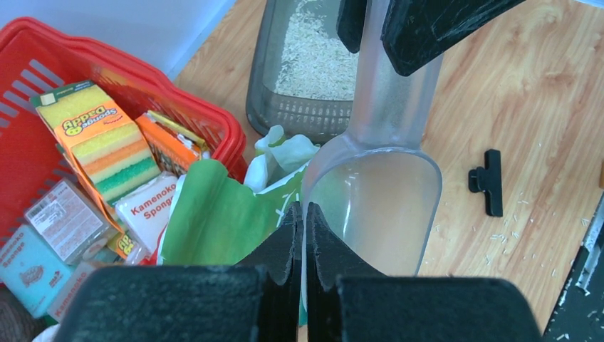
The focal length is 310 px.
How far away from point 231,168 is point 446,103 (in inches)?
15.23

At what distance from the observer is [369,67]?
0.11 meters

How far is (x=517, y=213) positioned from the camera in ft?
1.43

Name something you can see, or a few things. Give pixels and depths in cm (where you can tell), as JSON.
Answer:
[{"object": "clear plastic scoop", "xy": [377, 199]}, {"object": "litter", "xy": [317, 57], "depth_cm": 55.0}]

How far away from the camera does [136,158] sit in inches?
14.50

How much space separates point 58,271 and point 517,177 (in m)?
0.64

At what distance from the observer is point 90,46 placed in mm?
315

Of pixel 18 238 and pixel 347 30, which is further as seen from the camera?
pixel 18 238

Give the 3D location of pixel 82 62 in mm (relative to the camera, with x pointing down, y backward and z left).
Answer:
(-124, -338, 249)

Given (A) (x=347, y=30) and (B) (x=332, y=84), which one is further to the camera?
(B) (x=332, y=84)

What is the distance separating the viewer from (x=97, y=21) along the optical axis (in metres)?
0.45

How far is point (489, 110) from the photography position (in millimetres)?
486

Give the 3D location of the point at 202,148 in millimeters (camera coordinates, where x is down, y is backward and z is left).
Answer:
(-29, -345, 118)

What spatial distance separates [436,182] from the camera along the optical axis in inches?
5.58

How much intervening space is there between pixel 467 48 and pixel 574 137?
21.5 centimetres

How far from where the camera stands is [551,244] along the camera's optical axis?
0.42 m

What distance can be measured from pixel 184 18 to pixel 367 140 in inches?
22.95

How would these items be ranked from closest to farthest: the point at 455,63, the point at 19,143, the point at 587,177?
the point at 19,143
the point at 587,177
the point at 455,63
